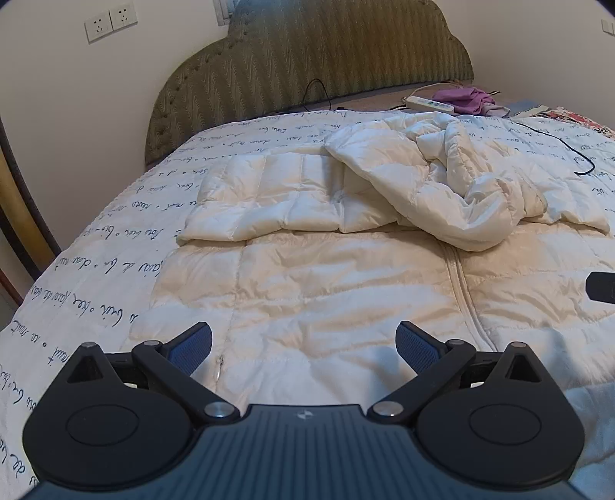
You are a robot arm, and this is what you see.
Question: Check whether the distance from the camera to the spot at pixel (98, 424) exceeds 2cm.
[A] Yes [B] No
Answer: A

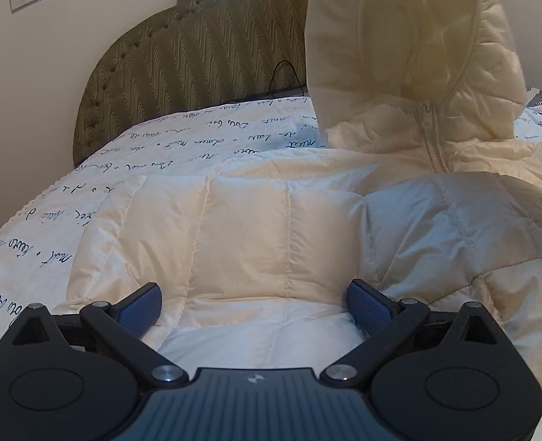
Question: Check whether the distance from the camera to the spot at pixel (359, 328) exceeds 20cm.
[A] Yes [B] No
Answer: B

